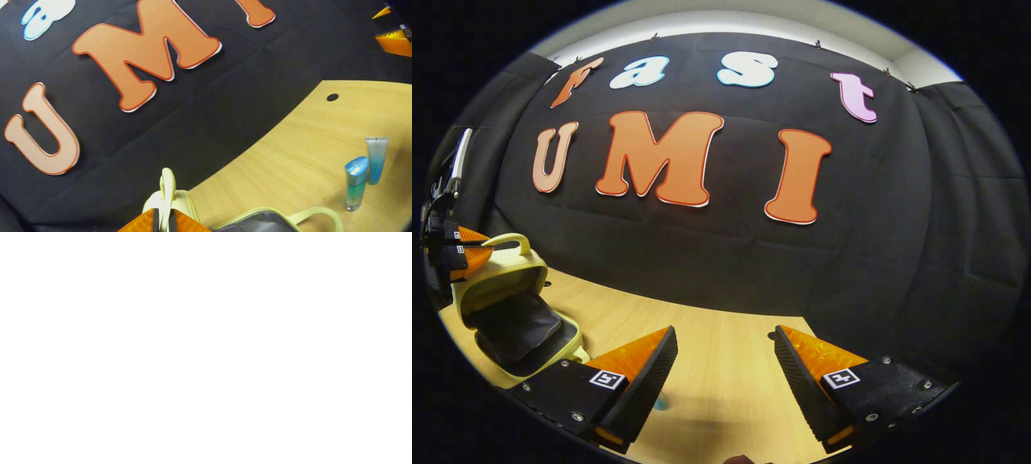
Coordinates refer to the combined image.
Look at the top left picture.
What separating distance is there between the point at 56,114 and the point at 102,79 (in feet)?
0.67

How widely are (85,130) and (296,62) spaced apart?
0.83 metres

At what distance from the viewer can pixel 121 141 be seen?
0.53 meters

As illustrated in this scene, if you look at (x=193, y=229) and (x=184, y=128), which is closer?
(x=193, y=229)

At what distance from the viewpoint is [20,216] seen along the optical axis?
33.5 cm

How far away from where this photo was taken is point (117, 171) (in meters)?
0.53

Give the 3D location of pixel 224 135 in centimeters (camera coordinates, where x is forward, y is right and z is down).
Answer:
(62.7, 6.6, 7.4)

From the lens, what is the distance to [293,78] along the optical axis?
69.0 centimetres

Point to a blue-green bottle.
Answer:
(354,183)

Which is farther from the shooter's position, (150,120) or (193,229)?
(150,120)

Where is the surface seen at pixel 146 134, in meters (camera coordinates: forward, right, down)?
(0.550, -0.186, 0.067)

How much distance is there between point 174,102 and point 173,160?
0.715 ft

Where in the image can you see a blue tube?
(376,159)

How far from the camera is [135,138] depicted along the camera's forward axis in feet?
1.77

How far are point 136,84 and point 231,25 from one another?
0.41 metres

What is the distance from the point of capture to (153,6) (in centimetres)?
49.1

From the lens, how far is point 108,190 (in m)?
0.53

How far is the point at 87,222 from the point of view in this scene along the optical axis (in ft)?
1.63
